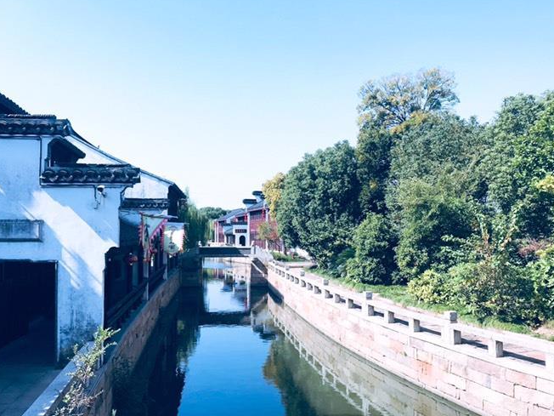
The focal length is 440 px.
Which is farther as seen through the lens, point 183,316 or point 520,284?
point 183,316

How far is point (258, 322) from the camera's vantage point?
83.1 ft

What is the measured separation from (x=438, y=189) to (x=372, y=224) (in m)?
4.02

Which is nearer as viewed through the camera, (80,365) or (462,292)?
(80,365)

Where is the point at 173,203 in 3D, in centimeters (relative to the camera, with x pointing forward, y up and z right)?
(3050, 29, -720)

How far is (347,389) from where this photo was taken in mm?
14275

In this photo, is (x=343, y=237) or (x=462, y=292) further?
(x=343, y=237)

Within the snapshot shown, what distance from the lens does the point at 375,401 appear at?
515 inches

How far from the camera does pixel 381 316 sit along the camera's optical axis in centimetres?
1628

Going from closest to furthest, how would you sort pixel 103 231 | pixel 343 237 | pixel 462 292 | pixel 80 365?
pixel 80 365 → pixel 103 231 → pixel 462 292 → pixel 343 237

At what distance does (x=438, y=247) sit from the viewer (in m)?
18.6

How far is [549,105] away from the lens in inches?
549

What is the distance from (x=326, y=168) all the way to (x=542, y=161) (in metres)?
13.8

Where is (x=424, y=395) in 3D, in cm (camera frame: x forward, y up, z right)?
(1276, -543, 428)

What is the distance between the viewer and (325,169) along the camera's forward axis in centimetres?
2699

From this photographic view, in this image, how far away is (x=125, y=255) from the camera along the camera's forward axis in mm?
18153

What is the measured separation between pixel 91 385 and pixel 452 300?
41.5 feet

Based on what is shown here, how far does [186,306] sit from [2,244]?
2118 cm

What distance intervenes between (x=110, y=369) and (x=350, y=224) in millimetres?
18921

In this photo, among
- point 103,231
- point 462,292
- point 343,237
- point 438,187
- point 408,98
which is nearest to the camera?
point 103,231

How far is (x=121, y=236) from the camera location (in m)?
12.6

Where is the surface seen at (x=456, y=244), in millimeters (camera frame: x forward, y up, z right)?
(18387, -1525, 7482)

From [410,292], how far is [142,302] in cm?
1071
